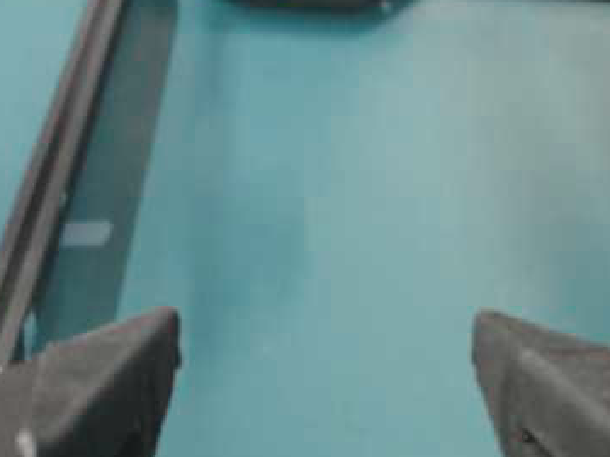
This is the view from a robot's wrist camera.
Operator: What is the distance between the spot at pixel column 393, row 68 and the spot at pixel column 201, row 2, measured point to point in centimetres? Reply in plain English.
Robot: My estimate is 13.8 cm.
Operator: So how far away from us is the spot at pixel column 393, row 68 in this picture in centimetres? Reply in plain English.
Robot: It's 67.5 cm away.
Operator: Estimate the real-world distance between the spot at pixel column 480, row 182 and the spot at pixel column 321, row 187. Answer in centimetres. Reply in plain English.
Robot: roughly 8.5 cm
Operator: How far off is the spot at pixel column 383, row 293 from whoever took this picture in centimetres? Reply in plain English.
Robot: The depth is 50.8 cm.
